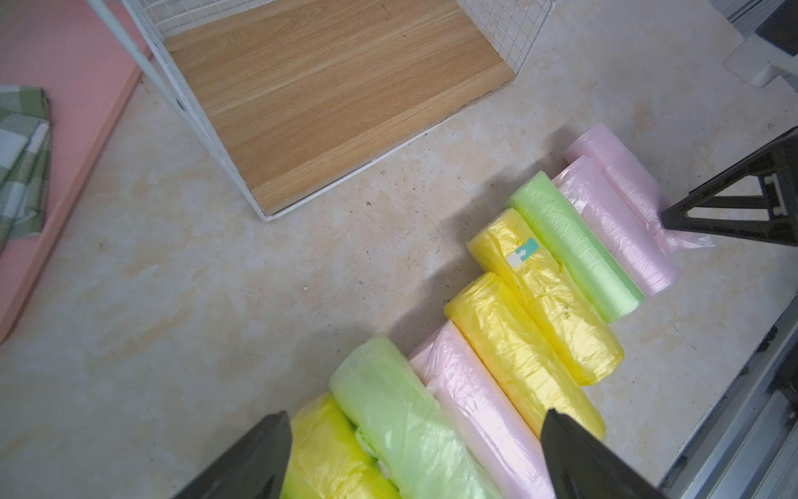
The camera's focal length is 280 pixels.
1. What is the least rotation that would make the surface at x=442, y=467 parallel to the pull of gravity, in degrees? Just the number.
85
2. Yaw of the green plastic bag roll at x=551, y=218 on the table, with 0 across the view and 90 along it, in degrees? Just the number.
51
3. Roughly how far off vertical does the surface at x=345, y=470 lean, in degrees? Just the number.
79
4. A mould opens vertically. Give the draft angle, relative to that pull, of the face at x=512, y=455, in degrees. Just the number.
87
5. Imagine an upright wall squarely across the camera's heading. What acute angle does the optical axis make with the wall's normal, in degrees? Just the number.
72
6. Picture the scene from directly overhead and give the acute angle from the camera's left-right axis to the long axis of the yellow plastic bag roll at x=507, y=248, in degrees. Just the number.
52
